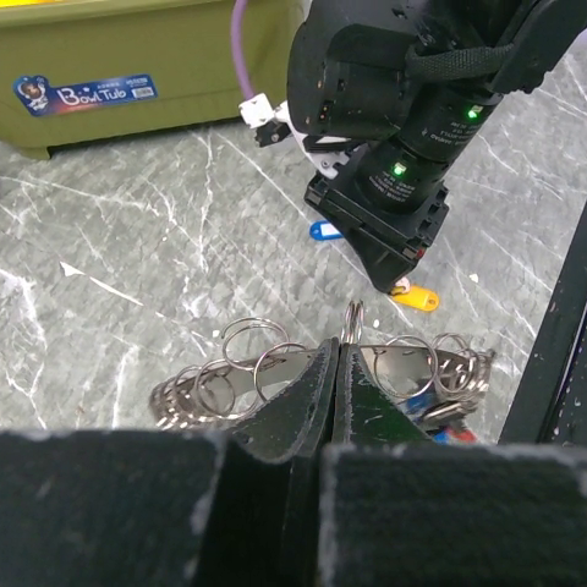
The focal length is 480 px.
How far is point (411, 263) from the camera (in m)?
0.362
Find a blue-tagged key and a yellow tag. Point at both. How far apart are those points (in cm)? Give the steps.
Blue-tagged key: at (318, 229), depth ≈ 47.9 cm
Yellow tag: at (418, 299), depth ≈ 44.2 cm
Difference across the image ≈ 11.8 cm
Depth difference = 47.9 − 44.2 = 3.7 cm
Straight-line distance = √(difference across the image² + depth difference²) = √(11.8² + 3.7²) = 12.4 cm
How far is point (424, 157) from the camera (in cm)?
29.8
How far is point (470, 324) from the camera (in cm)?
43.4
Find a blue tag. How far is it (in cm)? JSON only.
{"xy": [43, 100], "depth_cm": 44.9}
